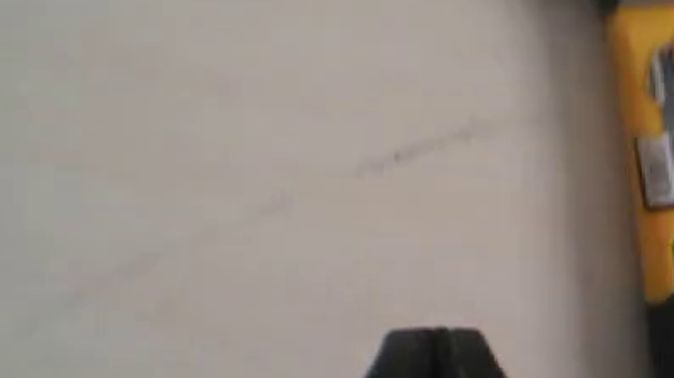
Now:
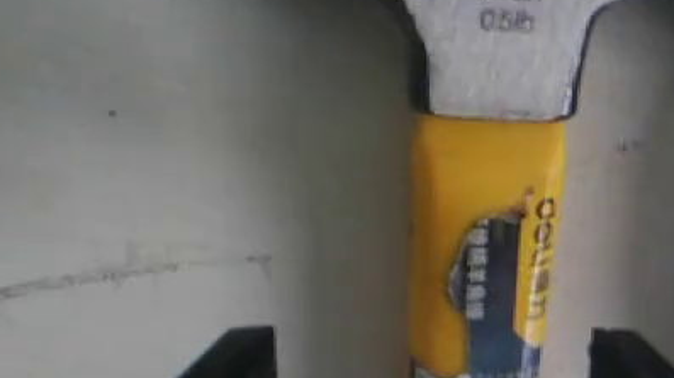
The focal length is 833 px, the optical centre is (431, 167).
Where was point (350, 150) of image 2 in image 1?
[576, 58]
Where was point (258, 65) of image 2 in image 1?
[528, 22]
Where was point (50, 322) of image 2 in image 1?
[440, 170]
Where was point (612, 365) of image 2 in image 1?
on the gripper
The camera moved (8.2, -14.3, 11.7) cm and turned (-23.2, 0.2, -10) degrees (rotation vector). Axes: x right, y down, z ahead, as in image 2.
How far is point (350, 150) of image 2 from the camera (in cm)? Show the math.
Same point in image 1: (576, 58)
Lens distortion: small
Corrected for the turn = (576, 58) rotated by (23.2, -0.2, 10) degrees = (645, -291)
Parallax in y = -291 - 150 = -441 px
Pixels from centre = -291 - 167 = -458 px
Depth = (focal length × move down - pixels from centre × move ahead) / parallax = (833 × (-14.3) - (-458) × 11.7) / (-441) = (-11911.9 - (-5358.6)) / (-441) = -6553.3 / (-441) = 14.9 cm
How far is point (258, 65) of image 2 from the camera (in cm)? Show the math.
Same point in image 1: (528, 22)
Lens distortion: small
Corrected for the turn = (528, 22) rotated by (23.2, -0.2, 10) degrees = (602, -349)
Parallax in y = -349 - 65 = -414 px
Pixels from centre = -349 - 167 = -516 px
Depth = (focal length × move down - pixels from centre × move ahead) / parallax = (833 × (-14.3) - (-516) × 11.7) / (-414) = (-11911.9 - (-6037.2)) / (-414) = -5874.7 / (-414) = 14.2 cm
